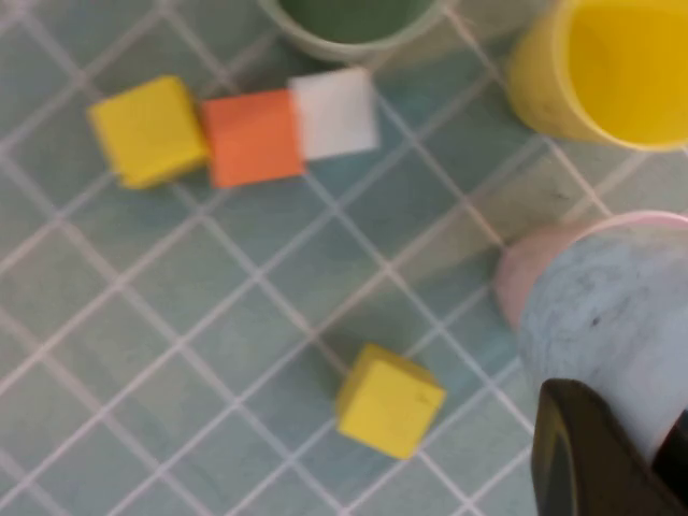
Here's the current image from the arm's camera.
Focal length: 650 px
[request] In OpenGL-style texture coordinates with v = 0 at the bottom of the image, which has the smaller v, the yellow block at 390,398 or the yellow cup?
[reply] the yellow block
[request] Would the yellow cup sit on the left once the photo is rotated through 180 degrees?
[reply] yes
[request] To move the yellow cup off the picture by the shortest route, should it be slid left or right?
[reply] right
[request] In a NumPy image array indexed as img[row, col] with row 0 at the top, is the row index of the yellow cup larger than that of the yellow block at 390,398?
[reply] no
